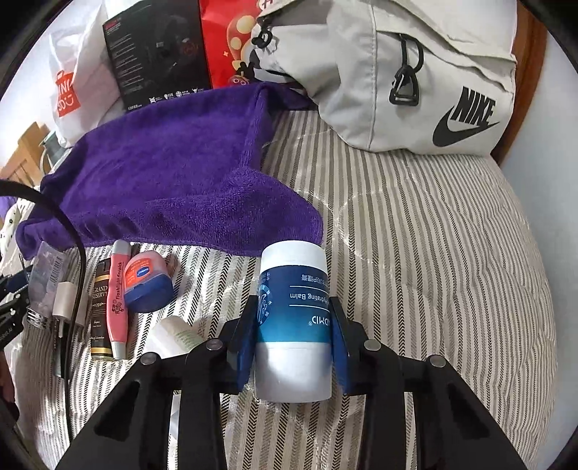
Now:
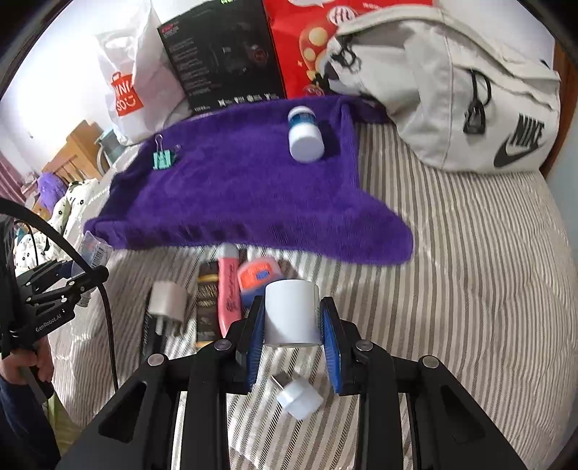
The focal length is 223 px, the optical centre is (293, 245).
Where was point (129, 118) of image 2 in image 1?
[67, 118]
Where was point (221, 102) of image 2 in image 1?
[152, 99]
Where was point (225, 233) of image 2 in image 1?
[118, 229]
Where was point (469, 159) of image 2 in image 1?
[401, 135]
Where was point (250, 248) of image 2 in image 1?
[144, 245]
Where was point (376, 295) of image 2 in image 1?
hidden
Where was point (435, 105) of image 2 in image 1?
[356, 75]
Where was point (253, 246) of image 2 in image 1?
[146, 243]
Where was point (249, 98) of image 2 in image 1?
[178, 93]
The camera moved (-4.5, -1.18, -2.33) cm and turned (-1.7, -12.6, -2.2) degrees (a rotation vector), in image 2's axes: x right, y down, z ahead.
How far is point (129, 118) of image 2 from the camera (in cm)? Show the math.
In image 1: (67, 118)
Lens distortion: too large to triangulate
Depth by eye ≈ 31.4 cm
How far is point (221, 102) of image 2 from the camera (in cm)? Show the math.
In image 1: (152, 99)
Lens distortion: too large to triangulate
Depth by eye ≈ 34.8 cm
